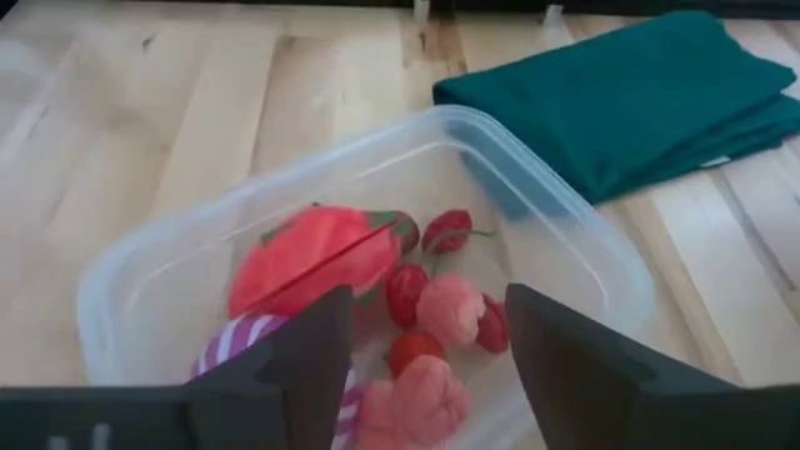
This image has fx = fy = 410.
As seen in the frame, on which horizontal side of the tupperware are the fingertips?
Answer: Left.
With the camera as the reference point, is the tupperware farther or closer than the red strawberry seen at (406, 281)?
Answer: Farther.
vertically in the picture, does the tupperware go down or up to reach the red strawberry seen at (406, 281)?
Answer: Down.
